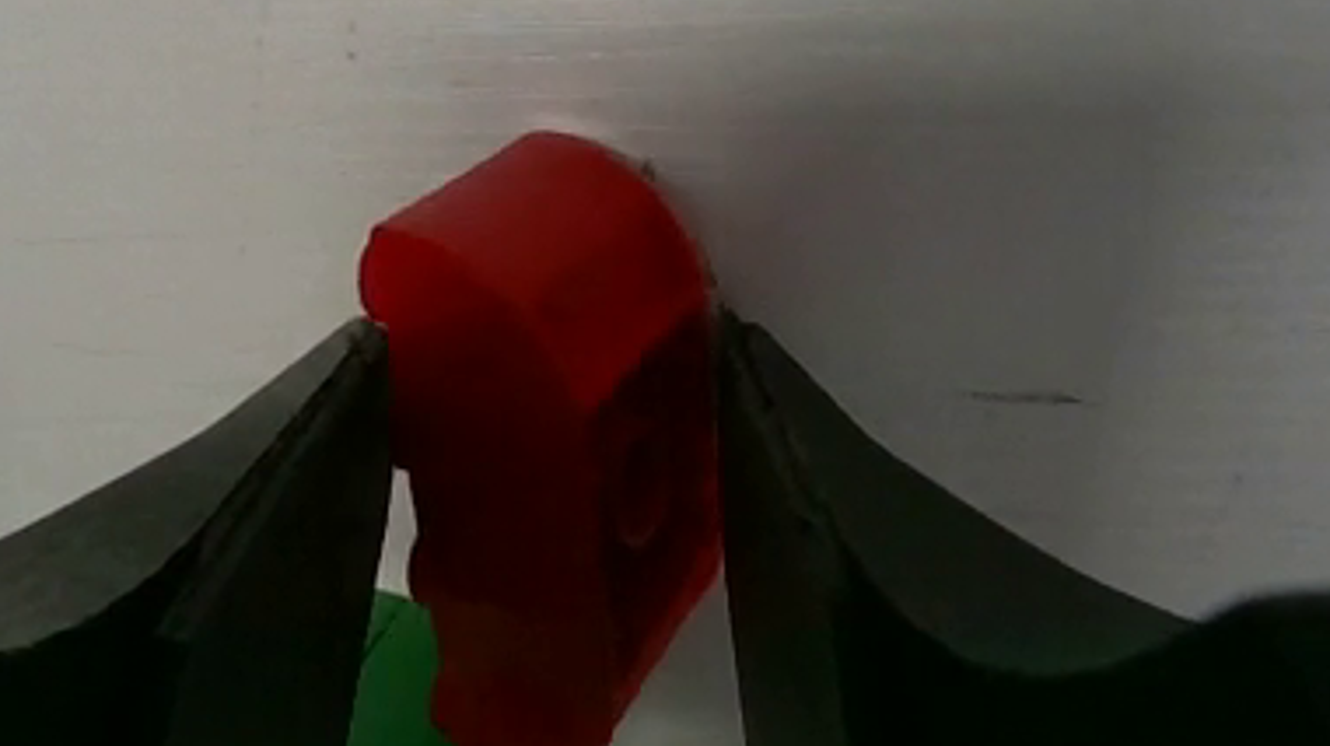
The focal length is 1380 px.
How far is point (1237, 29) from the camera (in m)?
0.126
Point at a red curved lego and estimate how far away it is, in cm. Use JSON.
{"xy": [537, 295], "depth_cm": 12.5}
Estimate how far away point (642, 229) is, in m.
0.139
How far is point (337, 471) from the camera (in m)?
0.116
